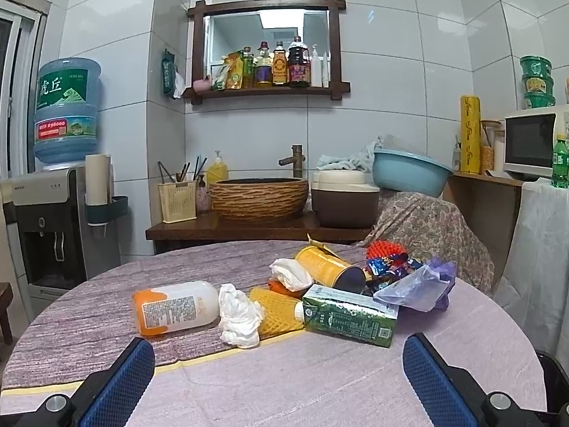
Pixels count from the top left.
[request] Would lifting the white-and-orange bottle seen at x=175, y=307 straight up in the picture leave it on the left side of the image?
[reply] yes
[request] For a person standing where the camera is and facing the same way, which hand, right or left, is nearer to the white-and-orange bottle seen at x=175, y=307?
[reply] left
